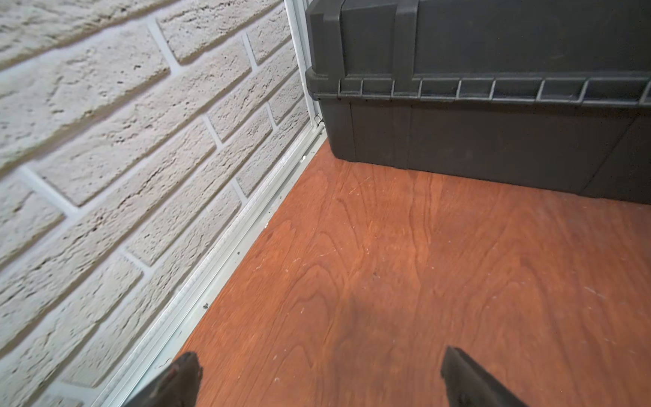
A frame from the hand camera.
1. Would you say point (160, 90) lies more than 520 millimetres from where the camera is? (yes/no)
No
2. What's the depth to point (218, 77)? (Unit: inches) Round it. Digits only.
12
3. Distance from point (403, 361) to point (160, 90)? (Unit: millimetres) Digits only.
323
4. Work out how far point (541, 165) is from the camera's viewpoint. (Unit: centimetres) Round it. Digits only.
24
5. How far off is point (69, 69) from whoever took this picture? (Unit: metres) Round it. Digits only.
0.20
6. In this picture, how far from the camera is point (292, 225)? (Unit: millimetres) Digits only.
304
